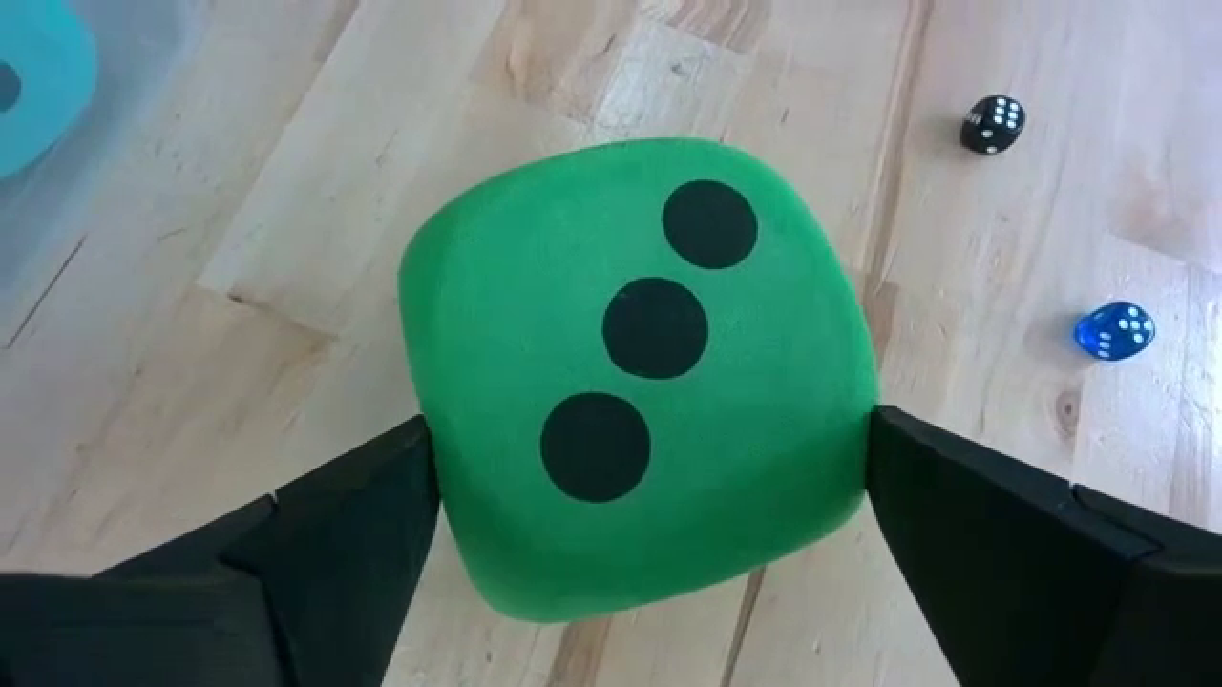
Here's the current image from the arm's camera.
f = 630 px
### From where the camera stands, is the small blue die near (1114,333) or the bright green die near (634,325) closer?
The bright green die

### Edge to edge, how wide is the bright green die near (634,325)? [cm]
7.4 cm

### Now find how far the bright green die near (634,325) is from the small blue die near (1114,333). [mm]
175 mm

